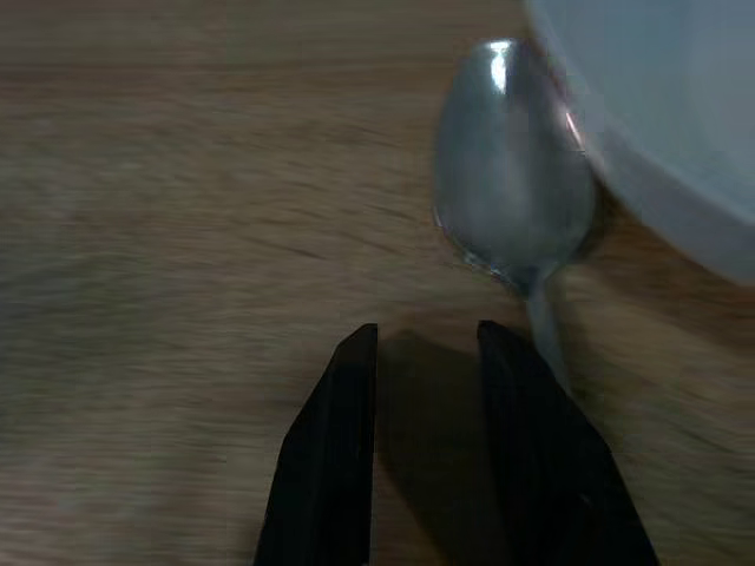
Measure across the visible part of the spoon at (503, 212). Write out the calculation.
Real size ≈ 3.8 cm
Opposite edges: (435, 206), (591, 220)
Size in pixels = √((591 − 435)² + (220 − 206)²) = 157 px
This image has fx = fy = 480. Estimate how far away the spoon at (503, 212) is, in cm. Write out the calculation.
Distance from the camera = focal length × real size / size in pixels = 480 × 3.8 / 157 = 11.6 cm
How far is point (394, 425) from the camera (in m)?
0.10
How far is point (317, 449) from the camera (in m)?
0.07
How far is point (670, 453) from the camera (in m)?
0.09
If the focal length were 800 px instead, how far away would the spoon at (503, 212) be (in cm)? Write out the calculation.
Distance from the camera = focal length × real size / size in pixels = 800 × 3.8 / 157 = 19.4 cm
